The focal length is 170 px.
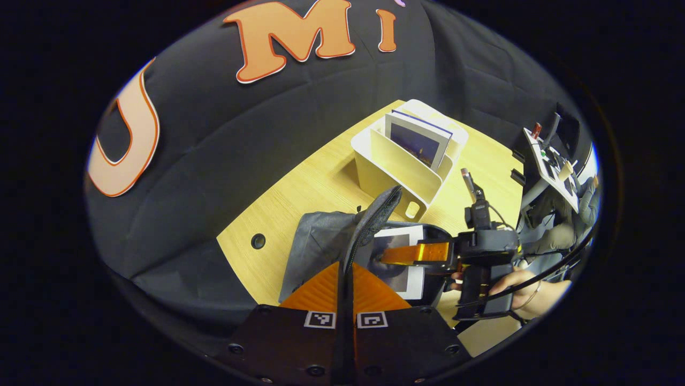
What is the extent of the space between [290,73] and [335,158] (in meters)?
0.38

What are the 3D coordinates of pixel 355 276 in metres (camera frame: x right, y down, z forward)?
(0.010, 0.066, 0.112)

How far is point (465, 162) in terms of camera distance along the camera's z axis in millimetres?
519

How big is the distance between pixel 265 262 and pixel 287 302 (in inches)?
16.97

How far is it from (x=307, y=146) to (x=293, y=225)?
0.31 m

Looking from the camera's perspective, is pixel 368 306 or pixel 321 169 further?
pixel 321 169

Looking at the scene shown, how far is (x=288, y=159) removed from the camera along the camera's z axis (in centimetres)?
53.8

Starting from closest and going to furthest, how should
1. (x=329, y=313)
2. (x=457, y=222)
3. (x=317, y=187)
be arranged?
(x=329, y=313)
(x=457, y=222)
(x=317, y=187)

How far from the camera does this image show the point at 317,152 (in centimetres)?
63.2

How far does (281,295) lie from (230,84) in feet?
1.87

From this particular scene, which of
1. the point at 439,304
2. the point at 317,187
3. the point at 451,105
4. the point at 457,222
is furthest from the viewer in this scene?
the point at 451,105

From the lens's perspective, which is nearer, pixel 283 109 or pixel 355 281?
pixel 355 281

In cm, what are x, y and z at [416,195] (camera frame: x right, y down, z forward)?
(15.6, -0.2, 32.9)

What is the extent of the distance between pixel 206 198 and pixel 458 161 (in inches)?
33.14

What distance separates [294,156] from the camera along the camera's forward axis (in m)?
0.55

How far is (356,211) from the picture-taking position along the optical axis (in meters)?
0.49

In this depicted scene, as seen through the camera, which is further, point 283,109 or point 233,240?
point 233,240

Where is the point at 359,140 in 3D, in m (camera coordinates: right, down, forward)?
(0.045, -0.156, 0.399)

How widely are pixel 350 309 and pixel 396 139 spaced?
0.43 m

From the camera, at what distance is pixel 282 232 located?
18.86 inches

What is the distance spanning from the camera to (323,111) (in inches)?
19.25

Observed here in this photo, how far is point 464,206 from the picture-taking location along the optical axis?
1.428 feet

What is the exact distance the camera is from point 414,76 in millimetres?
589
